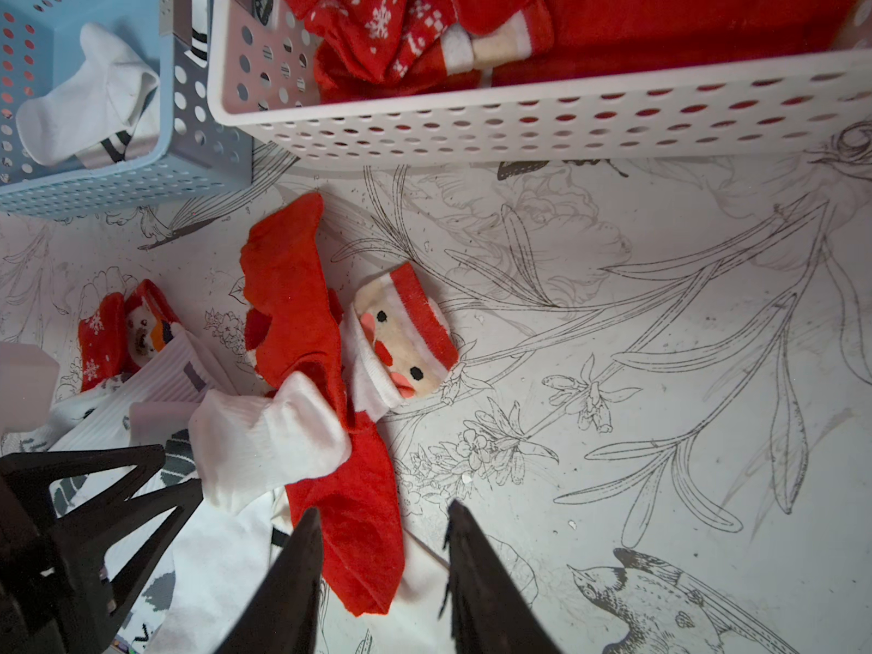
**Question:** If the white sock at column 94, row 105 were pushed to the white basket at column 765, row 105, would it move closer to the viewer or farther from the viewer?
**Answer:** closer

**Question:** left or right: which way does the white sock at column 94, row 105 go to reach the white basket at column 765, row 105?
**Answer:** right

